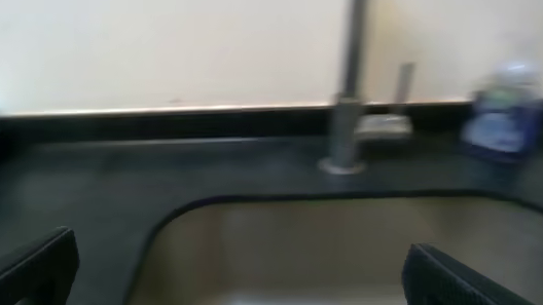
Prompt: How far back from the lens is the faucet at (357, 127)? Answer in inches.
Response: The camera is separated from the faucet at (357, 127) by 15.4 in.

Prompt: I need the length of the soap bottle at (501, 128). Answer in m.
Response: The maximum extent of the soap bottle at (501, 128) is roughly 0.130 m.

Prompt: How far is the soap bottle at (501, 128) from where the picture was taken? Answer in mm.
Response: The camera is separated from the soap bottle at (501, 128) by 413 mm.

